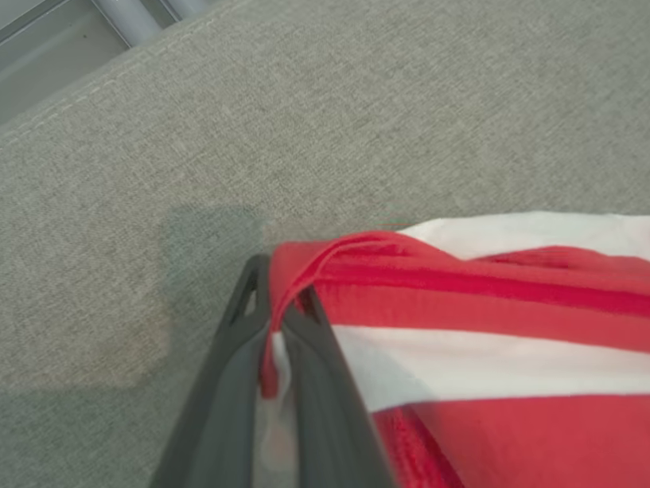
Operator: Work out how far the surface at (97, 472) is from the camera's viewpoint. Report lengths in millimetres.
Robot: The camera is 103 millimetres from the surface at (97, 472).
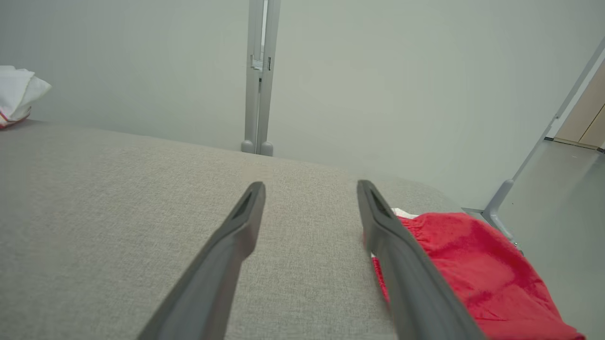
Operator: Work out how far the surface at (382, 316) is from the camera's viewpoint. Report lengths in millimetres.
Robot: The camera is 201 millimetres from the surface at (382, 316).
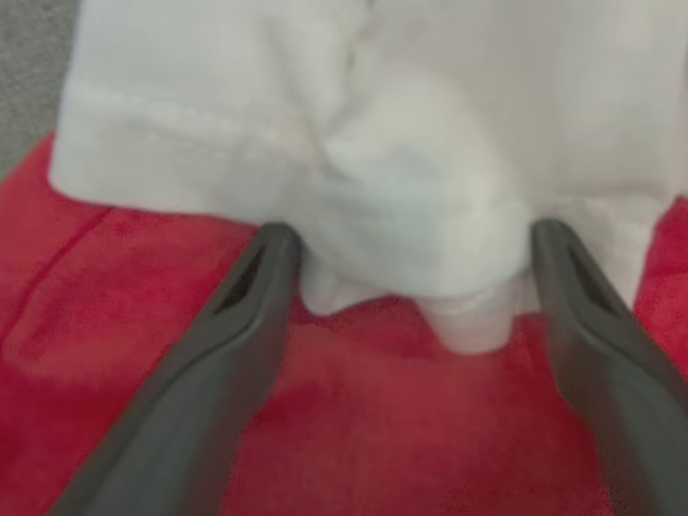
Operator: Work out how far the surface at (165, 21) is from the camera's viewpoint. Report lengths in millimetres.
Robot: The camera is 94 millimetres from the surface at (165, 21).
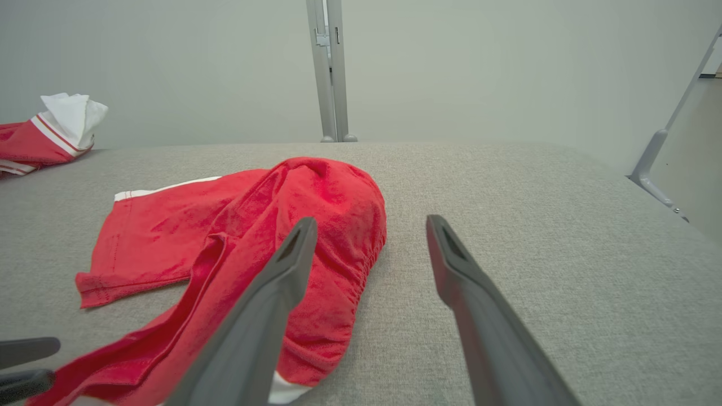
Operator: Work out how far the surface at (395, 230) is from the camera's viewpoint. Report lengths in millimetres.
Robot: The camera is 249 millimetres from the surface at (395, 230).
